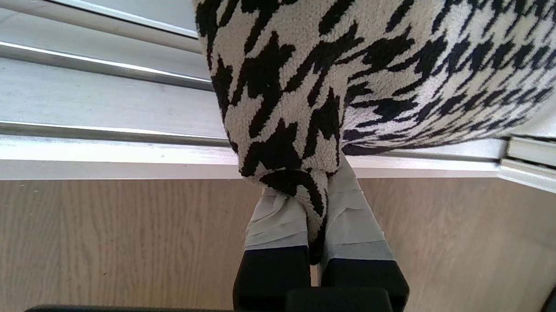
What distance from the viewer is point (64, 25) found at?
0.579 feet

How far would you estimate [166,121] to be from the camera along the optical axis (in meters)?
0.222

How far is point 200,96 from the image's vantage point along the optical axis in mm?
228

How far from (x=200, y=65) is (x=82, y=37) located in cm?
7.5

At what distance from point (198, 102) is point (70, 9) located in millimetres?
94

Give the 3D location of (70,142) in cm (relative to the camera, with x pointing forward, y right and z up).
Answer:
(19.2, -13.6, 0.9)

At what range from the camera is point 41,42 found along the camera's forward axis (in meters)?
0.174

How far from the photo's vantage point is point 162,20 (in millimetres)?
200

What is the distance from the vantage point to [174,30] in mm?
206

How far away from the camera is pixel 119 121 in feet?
0.679

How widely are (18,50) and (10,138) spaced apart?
5.2cm

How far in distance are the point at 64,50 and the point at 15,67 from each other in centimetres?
2.7

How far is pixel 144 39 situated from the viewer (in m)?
0.200

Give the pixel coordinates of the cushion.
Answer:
(373,62)

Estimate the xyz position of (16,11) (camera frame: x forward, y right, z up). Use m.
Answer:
(0.165, -0.145, 0.080)
